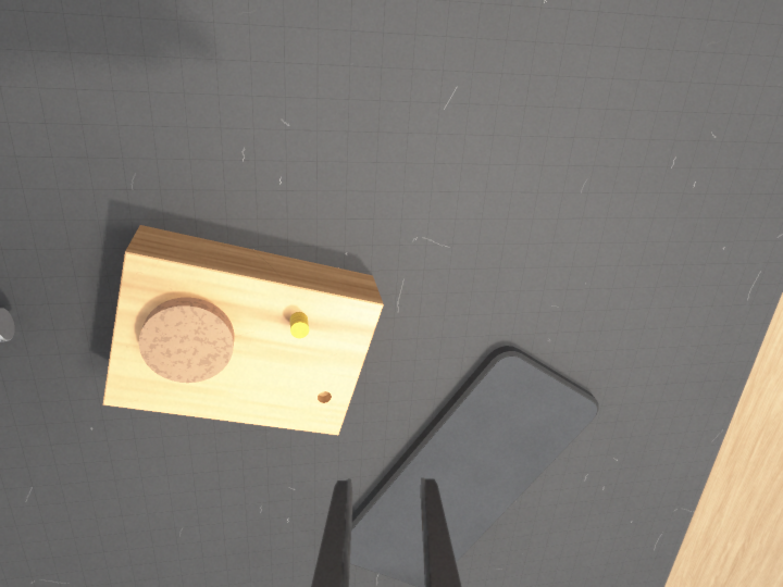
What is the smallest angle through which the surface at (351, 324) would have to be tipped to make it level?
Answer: 0°
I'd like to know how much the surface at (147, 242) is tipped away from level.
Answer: 90°
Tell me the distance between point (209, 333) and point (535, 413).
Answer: 18 centimetres
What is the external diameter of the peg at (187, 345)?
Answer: 3 centimetres
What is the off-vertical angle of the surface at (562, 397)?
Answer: 90°
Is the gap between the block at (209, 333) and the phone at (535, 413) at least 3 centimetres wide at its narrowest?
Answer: yes
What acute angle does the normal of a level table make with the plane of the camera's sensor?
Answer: 61°
